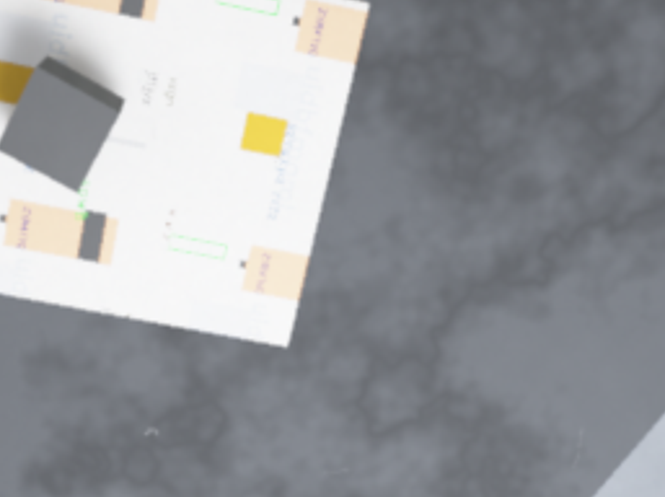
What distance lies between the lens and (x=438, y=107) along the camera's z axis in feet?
1.41

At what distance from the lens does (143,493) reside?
0.46 metres

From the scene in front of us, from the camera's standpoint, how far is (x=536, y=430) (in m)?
0.47

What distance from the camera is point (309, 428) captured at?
0.46 meters

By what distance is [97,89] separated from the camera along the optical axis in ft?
1.21

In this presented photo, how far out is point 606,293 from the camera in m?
0.46

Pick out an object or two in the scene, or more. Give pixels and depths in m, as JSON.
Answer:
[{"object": "book", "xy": [130, 24], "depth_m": 0.375}, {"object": "cube", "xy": [60, 122], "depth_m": 0.351}]

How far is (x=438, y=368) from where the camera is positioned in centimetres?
46.1
